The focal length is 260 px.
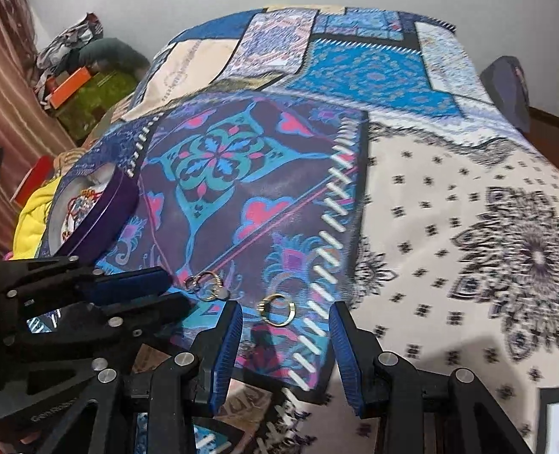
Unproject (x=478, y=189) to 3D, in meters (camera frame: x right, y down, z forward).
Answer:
(0.121, -0.025, 0.126)

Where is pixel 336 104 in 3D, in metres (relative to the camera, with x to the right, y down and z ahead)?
(0.062, -0.137, 0.265)

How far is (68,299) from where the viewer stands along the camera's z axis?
117 millimetres

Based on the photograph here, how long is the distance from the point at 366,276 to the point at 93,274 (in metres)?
0.161

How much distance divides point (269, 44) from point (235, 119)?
396mm

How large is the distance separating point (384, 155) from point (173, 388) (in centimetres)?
16.5

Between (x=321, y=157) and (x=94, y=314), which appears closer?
(x=94, y=314)

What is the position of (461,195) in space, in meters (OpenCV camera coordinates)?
(0.110, -0.021, 0.132)

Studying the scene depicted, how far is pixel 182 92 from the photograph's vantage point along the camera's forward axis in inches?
17.90

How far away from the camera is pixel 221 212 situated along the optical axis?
168mm

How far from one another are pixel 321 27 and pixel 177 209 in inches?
20.71

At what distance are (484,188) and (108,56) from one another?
180.3 cm

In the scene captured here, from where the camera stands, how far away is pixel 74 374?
2.64 inches

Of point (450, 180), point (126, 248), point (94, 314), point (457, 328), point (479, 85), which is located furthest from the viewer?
point (479, 85)

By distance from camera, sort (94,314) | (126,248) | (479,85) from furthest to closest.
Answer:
(479,85) → (126,248) → (94,314)

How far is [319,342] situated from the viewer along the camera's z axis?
0.125 metres

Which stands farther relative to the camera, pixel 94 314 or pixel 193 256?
pixel 193 256

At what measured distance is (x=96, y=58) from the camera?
40.07 inches

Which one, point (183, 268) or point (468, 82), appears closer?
point (183, 268)

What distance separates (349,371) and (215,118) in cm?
21.9

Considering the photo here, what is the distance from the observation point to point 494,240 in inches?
3.78

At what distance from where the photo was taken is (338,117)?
208mm

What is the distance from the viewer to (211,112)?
225 millimetres
